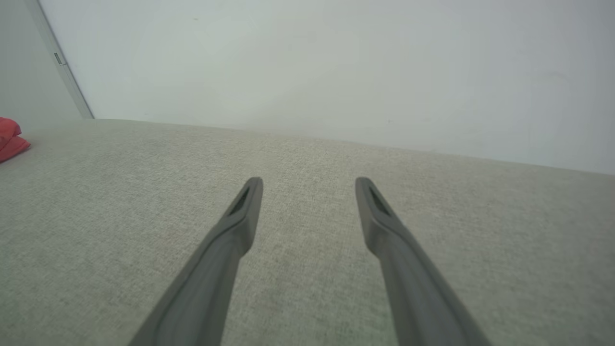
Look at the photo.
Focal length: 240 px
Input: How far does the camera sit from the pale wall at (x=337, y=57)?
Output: 43.1cm
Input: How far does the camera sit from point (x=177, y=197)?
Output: 19.5cm
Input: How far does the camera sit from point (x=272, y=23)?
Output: 43.9cm
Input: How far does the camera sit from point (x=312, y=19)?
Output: 41.2cm
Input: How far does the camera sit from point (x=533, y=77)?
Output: 34.5cm
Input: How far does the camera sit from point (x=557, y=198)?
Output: 18.8cm
